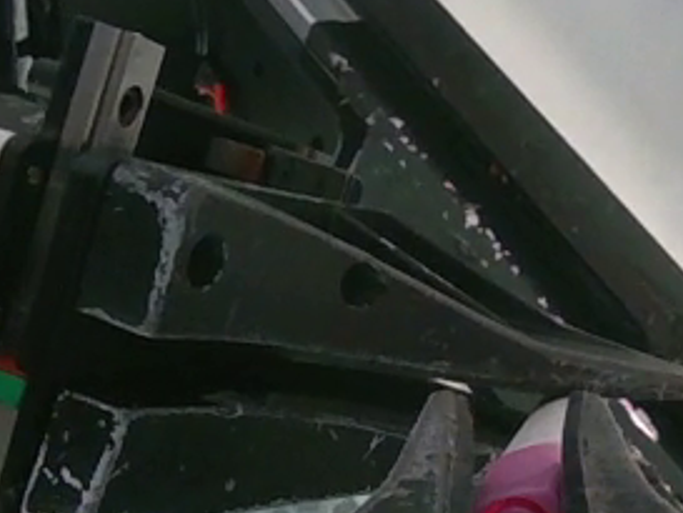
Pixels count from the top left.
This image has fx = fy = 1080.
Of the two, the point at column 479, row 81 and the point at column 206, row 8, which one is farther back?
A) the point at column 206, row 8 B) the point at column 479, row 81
A

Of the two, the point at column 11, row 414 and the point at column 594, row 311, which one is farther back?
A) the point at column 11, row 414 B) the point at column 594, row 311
B

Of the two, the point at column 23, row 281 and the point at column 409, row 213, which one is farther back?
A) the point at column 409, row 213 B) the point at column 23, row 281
A

